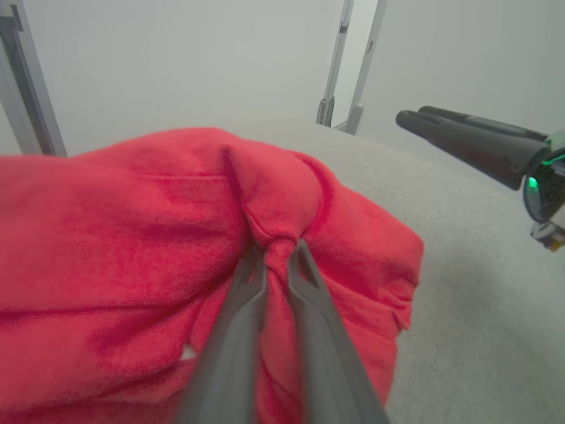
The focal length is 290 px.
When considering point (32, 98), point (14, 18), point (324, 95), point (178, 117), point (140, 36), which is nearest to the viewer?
point (14, 18)

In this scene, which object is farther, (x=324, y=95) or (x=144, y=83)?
(x=324, y=95)

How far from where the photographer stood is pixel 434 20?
72.5 centimetres

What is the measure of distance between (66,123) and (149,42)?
22.8cm

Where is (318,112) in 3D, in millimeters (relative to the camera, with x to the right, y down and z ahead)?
(150, -417, 1227)

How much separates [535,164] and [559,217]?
0.029 metres

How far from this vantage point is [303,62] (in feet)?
3.292

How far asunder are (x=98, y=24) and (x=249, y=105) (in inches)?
17.79

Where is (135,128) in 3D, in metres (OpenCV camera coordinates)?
(-0.323, -0.184, 0.635)

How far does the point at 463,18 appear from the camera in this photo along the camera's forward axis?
26.80 inches

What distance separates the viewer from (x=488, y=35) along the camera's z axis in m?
0.660

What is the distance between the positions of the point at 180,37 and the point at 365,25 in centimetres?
71.2

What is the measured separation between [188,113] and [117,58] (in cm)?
20.4

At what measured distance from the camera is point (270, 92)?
0.937m

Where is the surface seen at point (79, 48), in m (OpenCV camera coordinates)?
(-0.350, -0.283, 0.493)

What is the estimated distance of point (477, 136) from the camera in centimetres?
15.3

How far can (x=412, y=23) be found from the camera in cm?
75.8

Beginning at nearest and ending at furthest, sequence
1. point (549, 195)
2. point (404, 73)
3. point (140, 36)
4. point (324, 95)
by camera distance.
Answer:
point (549, 195) → point (140, 36) → point (404, 73) → point (324, 95)

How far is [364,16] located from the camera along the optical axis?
1.029 meters

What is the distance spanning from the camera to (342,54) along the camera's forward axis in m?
1.138

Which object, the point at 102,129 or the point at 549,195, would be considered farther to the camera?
the point at 102,129

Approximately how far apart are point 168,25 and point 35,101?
0.295 m
